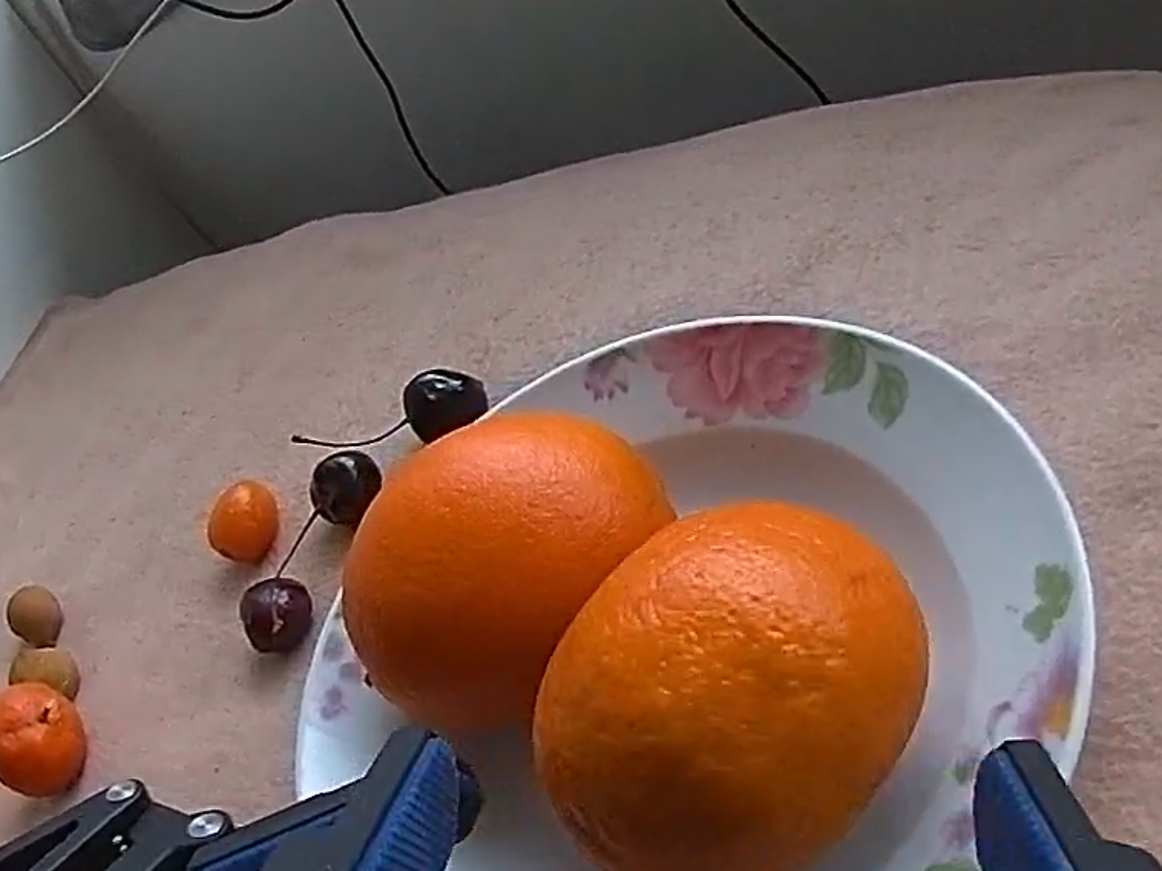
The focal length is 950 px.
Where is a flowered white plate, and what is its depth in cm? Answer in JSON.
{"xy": [945, 462], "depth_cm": 19.9}
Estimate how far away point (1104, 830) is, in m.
0.164
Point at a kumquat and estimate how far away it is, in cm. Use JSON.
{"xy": [242, 520], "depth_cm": 29.6}
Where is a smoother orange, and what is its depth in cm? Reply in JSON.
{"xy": [500, 562], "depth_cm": 17.9}
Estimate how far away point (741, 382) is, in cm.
23.5
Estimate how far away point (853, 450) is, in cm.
21.7
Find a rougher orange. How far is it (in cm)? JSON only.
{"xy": [730, 700], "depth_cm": 13.1}
